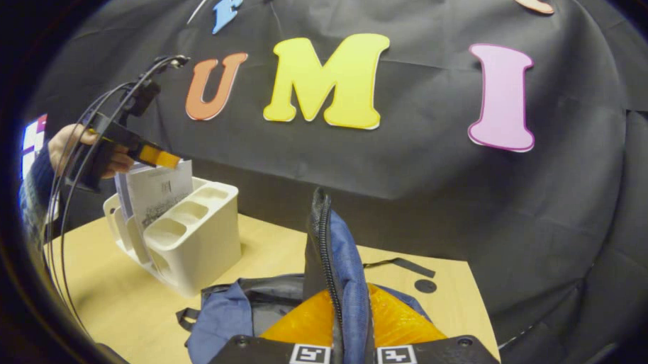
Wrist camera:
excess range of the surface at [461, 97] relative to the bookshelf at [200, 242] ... 57 mm
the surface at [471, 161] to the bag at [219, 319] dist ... 616 mm
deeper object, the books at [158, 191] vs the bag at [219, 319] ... The books
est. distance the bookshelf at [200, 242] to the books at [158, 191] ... 169 mm
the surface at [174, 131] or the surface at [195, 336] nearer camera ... The surface at [195, 336]
